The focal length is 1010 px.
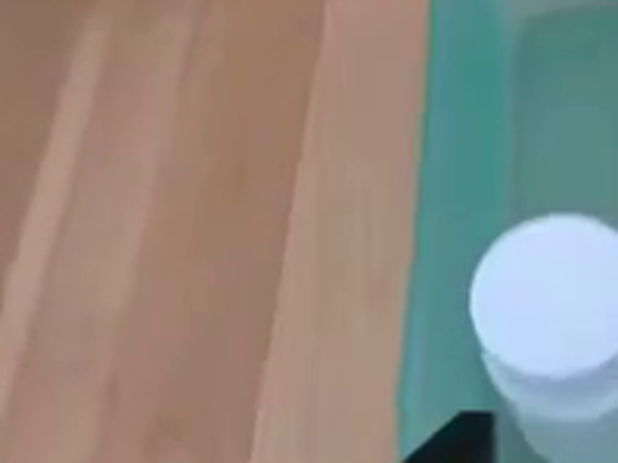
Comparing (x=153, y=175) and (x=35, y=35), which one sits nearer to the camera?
(x=153, y=175)

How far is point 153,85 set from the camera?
0.36 meters

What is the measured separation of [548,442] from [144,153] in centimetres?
18.6

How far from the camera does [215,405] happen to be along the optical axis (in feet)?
0.96

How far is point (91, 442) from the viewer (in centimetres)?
29.9

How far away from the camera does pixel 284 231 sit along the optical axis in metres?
0.31

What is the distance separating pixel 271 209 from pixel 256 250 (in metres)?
0.01

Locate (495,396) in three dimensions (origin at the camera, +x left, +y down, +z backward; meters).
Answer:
(-0.045, 0.039, -0.235)

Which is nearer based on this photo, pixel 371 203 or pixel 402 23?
pixel 371 203

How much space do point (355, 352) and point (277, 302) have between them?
31 millimetres

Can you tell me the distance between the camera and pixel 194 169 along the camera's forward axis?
338 millimetres

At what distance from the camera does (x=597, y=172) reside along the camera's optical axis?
0.943ft

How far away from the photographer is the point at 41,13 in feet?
1.31

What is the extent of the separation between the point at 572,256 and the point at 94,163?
199mm

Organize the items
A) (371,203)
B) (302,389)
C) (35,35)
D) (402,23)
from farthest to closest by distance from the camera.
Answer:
(35,35) → (402,23) → (371,203) → (302,389)

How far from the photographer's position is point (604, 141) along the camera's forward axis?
0.957ft

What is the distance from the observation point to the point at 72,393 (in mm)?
310

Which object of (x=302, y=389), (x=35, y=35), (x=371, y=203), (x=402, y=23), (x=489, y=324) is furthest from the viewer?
(x=35, y=35)

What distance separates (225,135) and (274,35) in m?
0.04

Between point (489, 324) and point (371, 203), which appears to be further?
point (371, 203)

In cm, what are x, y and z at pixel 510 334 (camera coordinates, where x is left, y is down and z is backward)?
(-4.0, 2.0, -19.4)

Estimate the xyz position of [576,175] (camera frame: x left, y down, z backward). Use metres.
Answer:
(-0.079, -0.016, -0.289)
